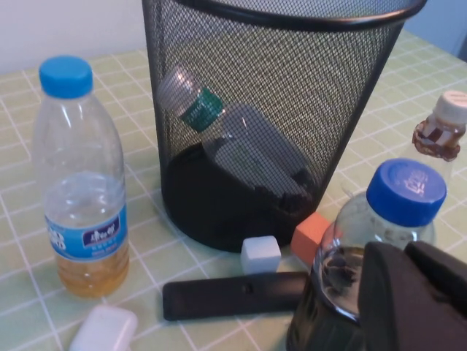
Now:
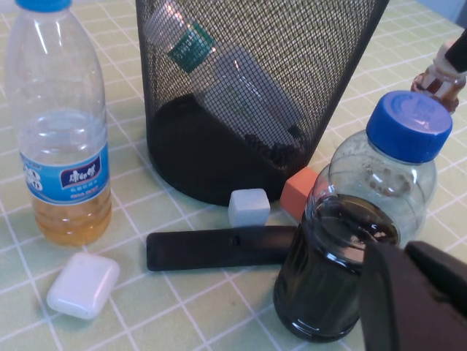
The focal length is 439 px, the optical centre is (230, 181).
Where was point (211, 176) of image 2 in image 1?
[224, 225]
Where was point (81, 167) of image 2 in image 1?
[101, 227]
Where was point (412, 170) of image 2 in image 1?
[411, 231]
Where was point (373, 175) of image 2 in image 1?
[376, 235]
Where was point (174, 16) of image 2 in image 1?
[184, 84]
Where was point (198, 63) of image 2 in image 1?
[209, 123]
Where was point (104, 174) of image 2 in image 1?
[123, 231]
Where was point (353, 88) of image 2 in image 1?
[359, 128]
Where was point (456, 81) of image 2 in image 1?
[456, 130]
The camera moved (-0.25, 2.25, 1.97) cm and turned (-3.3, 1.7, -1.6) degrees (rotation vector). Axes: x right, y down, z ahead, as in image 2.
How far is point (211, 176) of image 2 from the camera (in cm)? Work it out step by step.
Same point in image 1: (224, 225)
Lens distortion: small
With the camera's turn undone = (224, 225) rotated by (3.3, -1.7, 1.6) degrees = (210, 199)
Parallax in y = 199 − 176 = 23 px
Pixels from centre = 199 − 181 = 18 px
Depth = (focal length × move down − pixels from centre × move ahead) ÷ parallax = (439 × 2.25 − 18 × 1.97) ÷ 23 = (987.75 − 35.46) ÷ 23 = 952.29 ÷ 23 = 41.4 cm
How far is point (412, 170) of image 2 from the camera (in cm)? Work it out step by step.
Same point in image 1: (411, 231)
Lens distortion: small
With the camera's turn undone = (411, 231) rotated by (3.3, -1.7, 1.6) degrees = (394, 210)
Parallax in y = 210 − 170 = 40 px
Pixels from centre = 210 − 181 = 29 px
Depth = (focal length × move down − pixels from centre × move ahead) ÷ parallax = (439 × 2.25 − 29 × 1.97) ÷ 40 = (987.75 − 57.13) ÷ 40 = 930.62 ÷ 40 = 23.3 cm
